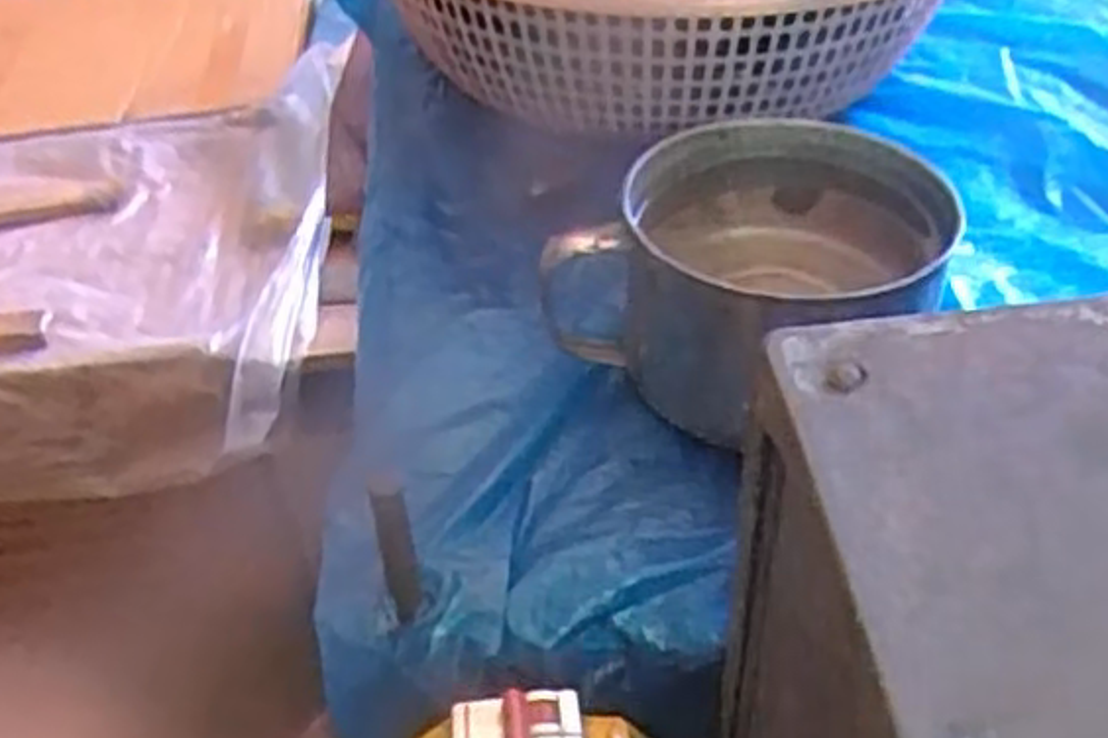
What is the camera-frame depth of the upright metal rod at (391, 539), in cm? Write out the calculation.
Edge pixels: (380, 472), (411, 623)
Physical size across the line of sight ≈ 5.4 cm
Apparent size = √((411 - 380)² + (623 - 472)²) = 154 px
Focal length ≈ 1200 px
Depth = focal length · physical size / apparent size = 1200 · 5.4 / 154 = 42.1 cm
